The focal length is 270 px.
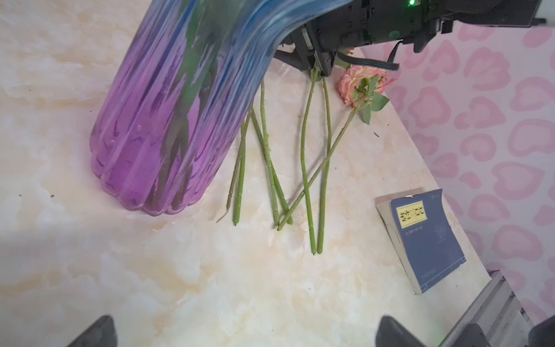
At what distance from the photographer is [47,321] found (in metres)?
0.16

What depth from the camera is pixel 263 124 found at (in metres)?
0.37

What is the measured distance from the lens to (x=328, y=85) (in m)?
0.54

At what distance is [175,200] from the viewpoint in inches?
8.04

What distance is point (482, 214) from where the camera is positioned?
63.7 centimetres

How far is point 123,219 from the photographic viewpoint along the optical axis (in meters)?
0.21

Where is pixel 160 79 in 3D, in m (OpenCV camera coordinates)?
(-0.065, -0.049, 0.144)

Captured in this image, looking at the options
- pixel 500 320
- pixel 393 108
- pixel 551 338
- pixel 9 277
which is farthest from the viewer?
pixel 393 108

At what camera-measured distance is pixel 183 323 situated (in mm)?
209

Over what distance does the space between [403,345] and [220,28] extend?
0.424 ft

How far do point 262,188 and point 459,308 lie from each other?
1.255 ft

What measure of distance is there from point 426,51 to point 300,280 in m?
0.62

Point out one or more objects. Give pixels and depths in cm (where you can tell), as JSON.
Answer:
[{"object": "purple-and-blue glass vase", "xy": [168, 103]}, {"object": "blue book", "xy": [423, 237], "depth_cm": 47.1}]

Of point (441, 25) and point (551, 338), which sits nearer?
point (441, 25)

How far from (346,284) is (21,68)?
1.296 ft

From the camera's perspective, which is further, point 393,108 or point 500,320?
point 393,108

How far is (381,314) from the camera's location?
1.155 feet

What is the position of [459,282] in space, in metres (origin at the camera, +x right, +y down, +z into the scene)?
(0.303, 0.174, 0.499)
